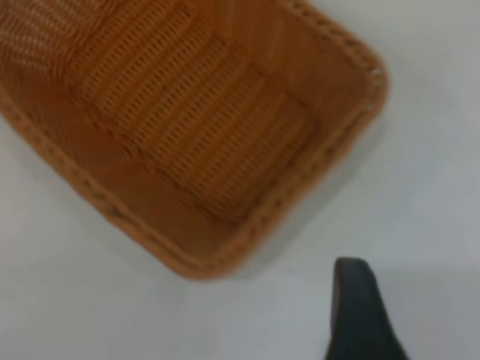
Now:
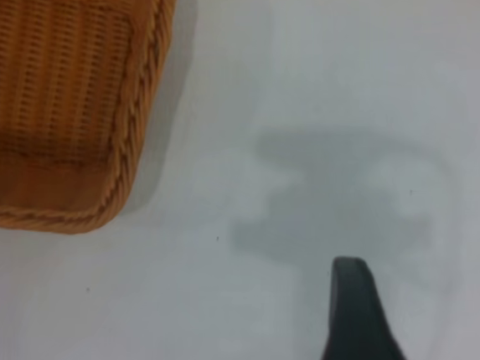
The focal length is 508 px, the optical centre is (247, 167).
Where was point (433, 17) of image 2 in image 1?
[450, 14]
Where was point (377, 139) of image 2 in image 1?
[426, 135]
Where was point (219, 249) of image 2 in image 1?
[291, 274]
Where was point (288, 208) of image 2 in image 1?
[352, 221]
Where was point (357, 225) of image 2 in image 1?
[429, 224]
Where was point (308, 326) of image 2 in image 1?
[404, 344]
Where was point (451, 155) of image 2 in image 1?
out of view
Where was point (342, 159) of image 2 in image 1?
[395, 162]
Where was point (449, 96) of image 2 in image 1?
out of view
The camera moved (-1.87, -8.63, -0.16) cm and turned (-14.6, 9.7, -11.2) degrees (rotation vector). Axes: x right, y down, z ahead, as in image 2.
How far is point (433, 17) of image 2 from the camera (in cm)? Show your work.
In image 1: (450, 14)
Lens distortion: small
Corrected for the turn = (450, 14) rotated by (14.6, -9.7, 11.2) degrees = (411, -89)
Shift in y = -89 - 17 = -106 px
Pixels from centre = -89 - 167 = -256 px
Depth = (focal length * move down - pixels from centre * move ahead) / shift = (508 * (-8.63) - (-256) * (-0.16)) / (-106) = (-4384.04 - 40.96) / (-106) = -4425 / (-106) = 41.7 cm
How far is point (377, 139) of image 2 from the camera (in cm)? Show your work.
In image 1: (426, 135)
Lens distortion: small
Corrected for the turn = (426, 135) rotated by (14.6, -9.7, 11.2) degrees = (355, 33)
Shift in y = 33 - 139 = -106 px
Pixels from centre = 33 - 167 = -134 px
Depth = (focal length * move down - pixels from centre * move ahead) / shift = (508 * (-8.63) - (-134) * (-0.16)) / (-106) = (-4384.04 - 21.44) / (-106) = -4405.48 / (-106) = 41.6 cm
